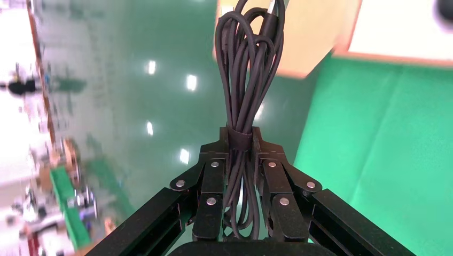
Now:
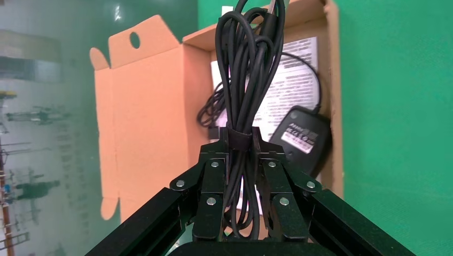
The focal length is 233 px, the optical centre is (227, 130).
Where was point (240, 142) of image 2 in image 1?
moved
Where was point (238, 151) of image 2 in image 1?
moved
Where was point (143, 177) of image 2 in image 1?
hidden
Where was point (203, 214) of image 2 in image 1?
on the gripper
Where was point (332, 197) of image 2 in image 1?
on the gripper
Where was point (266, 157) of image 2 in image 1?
on the gripper
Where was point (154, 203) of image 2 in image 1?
on the gripper
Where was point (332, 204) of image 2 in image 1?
on the gripper
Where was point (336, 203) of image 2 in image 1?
on the gripper
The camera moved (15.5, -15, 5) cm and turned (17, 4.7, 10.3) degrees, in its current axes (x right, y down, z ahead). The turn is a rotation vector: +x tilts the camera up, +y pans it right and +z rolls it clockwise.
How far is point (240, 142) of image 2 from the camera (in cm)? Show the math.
In image 1: it moved, so can't triangulate
Depth ≈ 15.0 cm
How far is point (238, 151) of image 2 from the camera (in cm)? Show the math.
In image 1: it moved, so can't triangulate
Depth ≈ 15.4 cm
